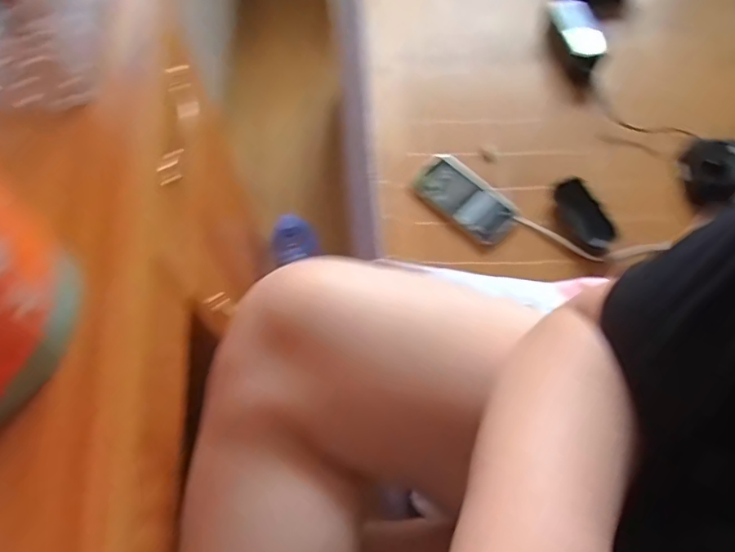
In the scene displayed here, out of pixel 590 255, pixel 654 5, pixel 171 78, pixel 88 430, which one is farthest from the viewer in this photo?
pixel 654 5

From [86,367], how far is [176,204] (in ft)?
0.725

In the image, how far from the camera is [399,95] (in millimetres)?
779

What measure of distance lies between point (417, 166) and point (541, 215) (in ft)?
0.619

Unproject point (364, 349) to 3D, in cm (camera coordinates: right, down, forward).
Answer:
(-0.2, 5.2, 36.2)

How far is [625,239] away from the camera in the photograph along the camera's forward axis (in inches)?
27.15

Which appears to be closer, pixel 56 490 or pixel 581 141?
pixel 56 490

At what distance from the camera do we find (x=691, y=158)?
752 mm

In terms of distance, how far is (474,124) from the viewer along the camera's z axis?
2.591ft

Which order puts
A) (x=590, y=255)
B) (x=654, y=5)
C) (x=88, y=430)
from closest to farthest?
(x=88, y=430), (x=590, y=255), (x=654, y=5)

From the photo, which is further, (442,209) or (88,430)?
(442,209)

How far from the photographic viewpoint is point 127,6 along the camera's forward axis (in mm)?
454

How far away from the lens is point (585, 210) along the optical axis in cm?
70.6

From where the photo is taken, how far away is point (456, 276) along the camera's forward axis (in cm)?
61.6

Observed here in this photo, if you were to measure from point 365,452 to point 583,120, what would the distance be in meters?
0.638

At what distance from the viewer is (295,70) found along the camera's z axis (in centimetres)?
120.5

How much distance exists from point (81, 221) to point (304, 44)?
1.009m

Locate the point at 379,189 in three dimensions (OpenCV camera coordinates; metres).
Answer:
(0.017, -0.121, 0.719)

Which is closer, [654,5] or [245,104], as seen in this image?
[654,5]

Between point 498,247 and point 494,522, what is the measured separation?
1.740 ft

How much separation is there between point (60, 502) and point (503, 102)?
29.55 inches

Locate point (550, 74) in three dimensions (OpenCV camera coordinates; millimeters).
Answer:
(285, -313, 800)

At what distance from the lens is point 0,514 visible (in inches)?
8.99
